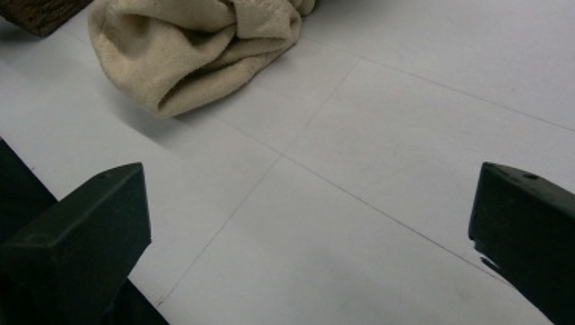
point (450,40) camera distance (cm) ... 22.8
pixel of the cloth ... (199,33)
